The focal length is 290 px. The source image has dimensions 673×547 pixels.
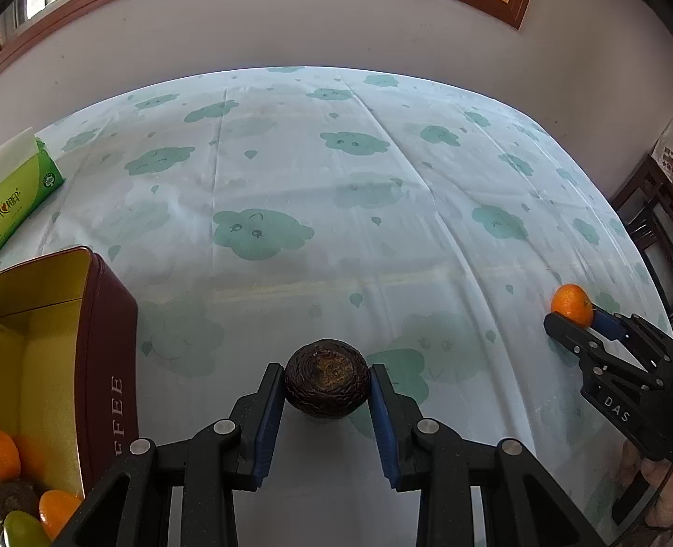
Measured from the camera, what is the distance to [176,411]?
11.5cm

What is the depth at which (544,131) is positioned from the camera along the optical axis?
1.588ft

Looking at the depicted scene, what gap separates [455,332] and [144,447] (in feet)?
0.544

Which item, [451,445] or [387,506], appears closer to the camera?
[451,445]

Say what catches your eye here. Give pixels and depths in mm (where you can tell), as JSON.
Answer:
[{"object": "table", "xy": [328, 167], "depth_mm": 232}, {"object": "dark wrinkled fruit", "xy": [327, 383], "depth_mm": 100}, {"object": "green tissue pack", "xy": [10, 205]}, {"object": "dark red tin", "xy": [94, 354], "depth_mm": 85}]

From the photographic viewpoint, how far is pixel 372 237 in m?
0.194

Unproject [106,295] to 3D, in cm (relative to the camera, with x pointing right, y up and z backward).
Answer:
(-10.9, -0.8, -10.5)

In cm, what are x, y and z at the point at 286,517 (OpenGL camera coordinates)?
(-2.2, -11.1, -9.6)

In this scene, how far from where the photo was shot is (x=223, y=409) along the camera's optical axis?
0.395ft

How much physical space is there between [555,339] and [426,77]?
74.5 centimetres

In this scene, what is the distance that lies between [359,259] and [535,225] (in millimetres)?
207

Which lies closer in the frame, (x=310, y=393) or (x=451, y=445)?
(x=451, y=445)

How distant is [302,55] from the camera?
536mm

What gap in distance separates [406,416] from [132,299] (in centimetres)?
15.5

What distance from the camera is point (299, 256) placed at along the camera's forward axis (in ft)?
0.579

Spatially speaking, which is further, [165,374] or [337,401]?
[165,374]

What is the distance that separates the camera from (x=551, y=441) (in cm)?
12.7

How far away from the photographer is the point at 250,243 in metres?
0.177
